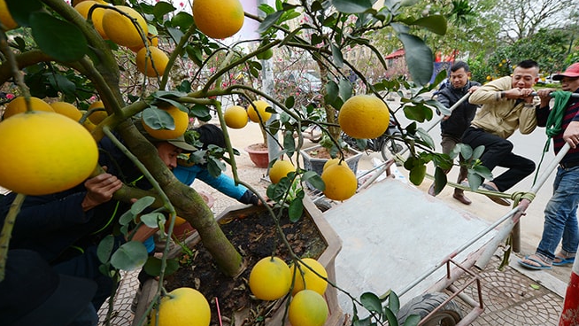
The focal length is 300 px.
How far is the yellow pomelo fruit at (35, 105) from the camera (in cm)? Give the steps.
Edge pixels: (2, 117), (53, 109)
Actual size ≈ 12.8 cm
Size in pixels = sqrt((53 - 2)^2 + (117 - 109)^2) = 52 px
Distance = focal length * actual size / size in pixels = 300 * 12.8 / 52 = 73.8 cm
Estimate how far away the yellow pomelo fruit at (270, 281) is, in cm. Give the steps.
Edge pixels: (269, 256), (269, 301)
Actual size ≈ 13.6 cm
Size in pixels = 301 - 256 = 45 px
Distance = focal length * actual size / size in pixels = 300 * 13.6 / 45 = 90.7 cm
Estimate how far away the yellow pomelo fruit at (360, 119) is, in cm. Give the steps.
Edge pixels: (338, 117), (389, 117)
Actual size ≈ 12.5 cm
Size in pixels = 389 - 338 = 51 px
Distance = focal length * actual size / size in pixels = 300 * 12.5 / 51 = 73.5 cm
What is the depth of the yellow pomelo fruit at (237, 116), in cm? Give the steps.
Edge pixels: (223, 117), (248, 117)
Actual size ≈ 10.3 cm
Size in pixels = 248 - 223 = 25 px
Distance = focal length * actual size / size in pixels = 300 * 10.3 / 25 = 123.6 cm
